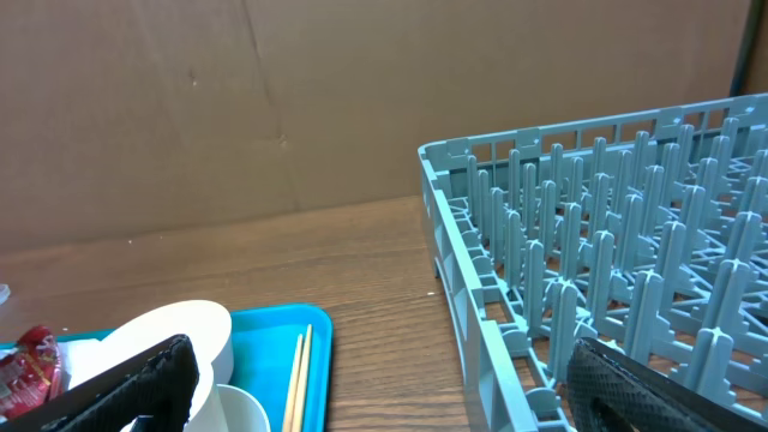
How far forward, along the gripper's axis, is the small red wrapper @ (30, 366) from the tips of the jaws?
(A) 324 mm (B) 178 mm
(B)
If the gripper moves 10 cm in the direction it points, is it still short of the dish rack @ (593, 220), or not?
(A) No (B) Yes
(B)
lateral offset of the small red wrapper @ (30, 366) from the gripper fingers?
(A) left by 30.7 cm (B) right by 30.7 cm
(A)
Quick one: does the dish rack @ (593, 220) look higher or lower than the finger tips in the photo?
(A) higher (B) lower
(A)
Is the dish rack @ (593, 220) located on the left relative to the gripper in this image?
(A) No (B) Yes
(A)
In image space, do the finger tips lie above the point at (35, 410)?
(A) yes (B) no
(A)
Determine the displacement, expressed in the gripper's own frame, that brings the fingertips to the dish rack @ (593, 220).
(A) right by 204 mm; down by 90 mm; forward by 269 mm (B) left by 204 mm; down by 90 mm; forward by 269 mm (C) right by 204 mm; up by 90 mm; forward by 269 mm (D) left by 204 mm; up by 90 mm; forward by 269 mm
(A)
